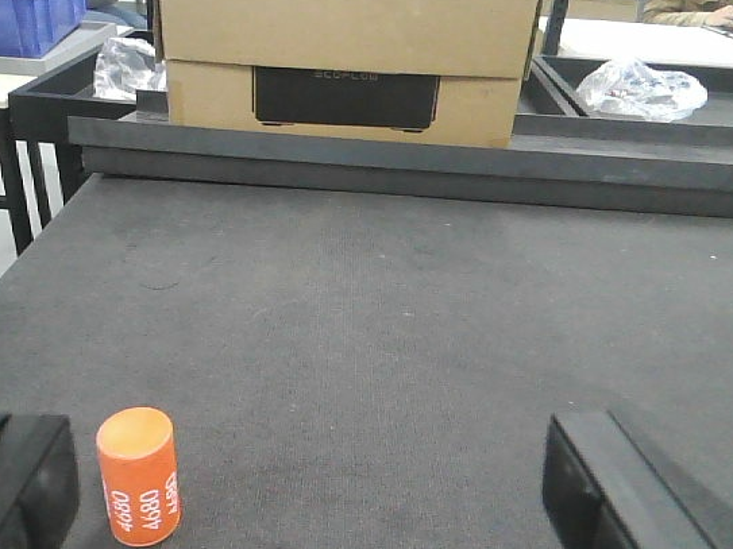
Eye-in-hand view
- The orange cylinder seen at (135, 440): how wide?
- About 4.2cm
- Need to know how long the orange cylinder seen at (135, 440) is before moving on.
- About 8.7cm
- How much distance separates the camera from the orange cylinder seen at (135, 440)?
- About 39.5cm
